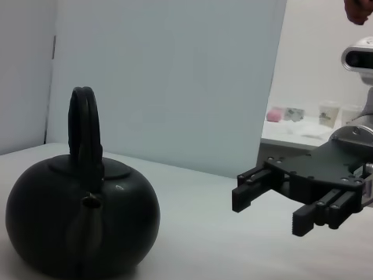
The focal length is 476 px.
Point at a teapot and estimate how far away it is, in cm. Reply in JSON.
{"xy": [82, 219], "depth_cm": 35.0}
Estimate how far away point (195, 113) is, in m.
0.834
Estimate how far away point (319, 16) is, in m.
1.738
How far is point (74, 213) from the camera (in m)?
0.353
